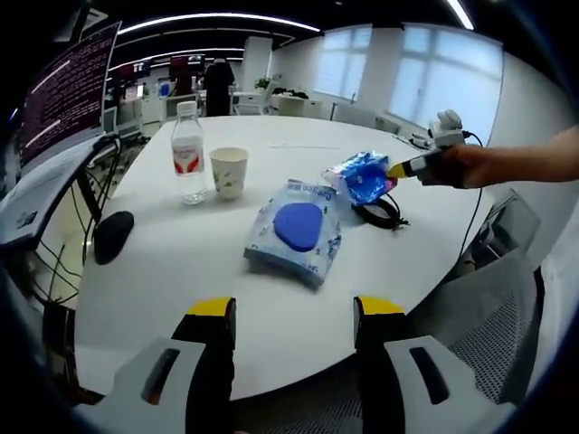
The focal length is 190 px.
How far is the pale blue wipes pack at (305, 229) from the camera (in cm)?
28.7
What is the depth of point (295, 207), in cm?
32.1
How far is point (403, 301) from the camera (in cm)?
21.3
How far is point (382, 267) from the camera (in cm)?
26.1
